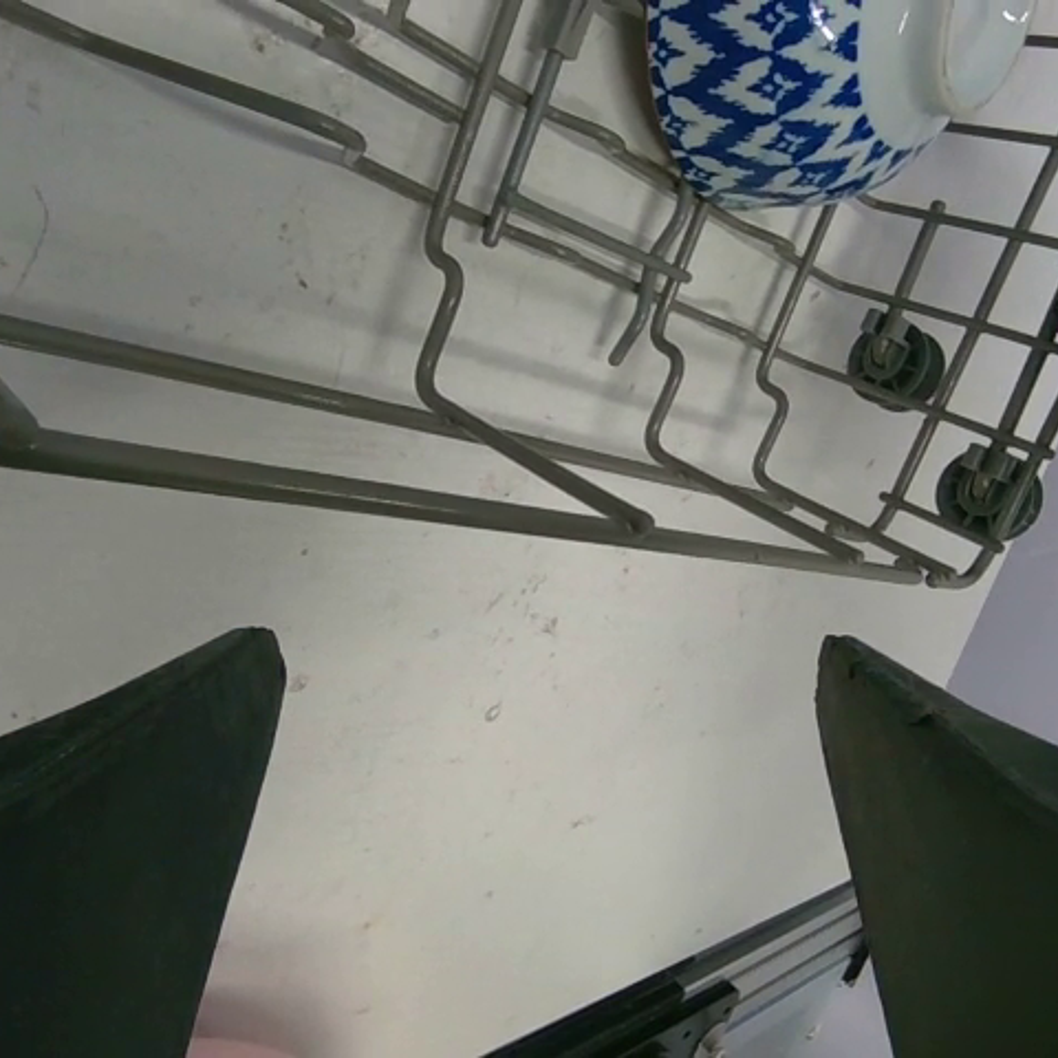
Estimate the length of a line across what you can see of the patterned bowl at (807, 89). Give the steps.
Physical size ~ 8.0 cm
Edge pixels: (655, 103), (984, 103)
Size in the image = 984 - 655 = 329 px
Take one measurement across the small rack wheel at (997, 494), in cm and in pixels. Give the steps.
Physical size ~ 3.2 cm
Edge pixels: (939, 478), (1041, 507)
Size in the image = sqrt((1041 - 939)**2 + (507 - 478)**2) = 106 px
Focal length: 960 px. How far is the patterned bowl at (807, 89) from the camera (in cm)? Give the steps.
Distance from the camera = focal length * physical size / size in the image = 960 * 8.0 / 329 = 23.3 cm
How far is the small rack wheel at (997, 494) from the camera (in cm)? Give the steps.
Distance from the camera = focal length * physical size / size in the image = 960 * 3.2 / 106 = 29.0 cm
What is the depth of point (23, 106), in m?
0.160
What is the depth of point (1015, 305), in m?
0.452
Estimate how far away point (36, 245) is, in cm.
17.0
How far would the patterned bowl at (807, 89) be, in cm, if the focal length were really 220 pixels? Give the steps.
Distance from the camera = focal length * physical size / size in the image = 220 * 8.0 / 329 = 5.3 cm
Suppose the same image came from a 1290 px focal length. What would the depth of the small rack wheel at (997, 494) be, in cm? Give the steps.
Distance from the camera = focal length * physical size / size in the image = 1290 * 3.2 / 106 = 38.9 cm
